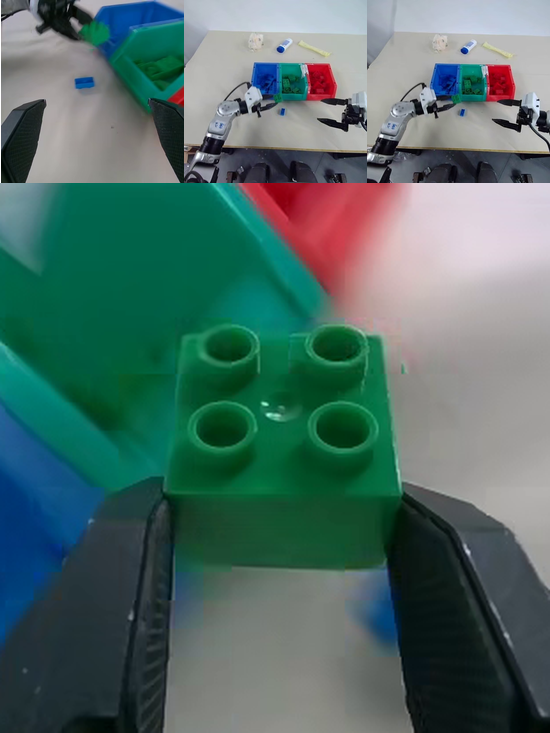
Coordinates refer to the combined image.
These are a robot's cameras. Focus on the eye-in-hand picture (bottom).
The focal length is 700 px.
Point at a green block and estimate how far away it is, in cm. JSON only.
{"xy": [287, 442], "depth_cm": 10.1}
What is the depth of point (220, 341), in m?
0.111
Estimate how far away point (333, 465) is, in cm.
9.5
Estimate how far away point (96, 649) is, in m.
0.063
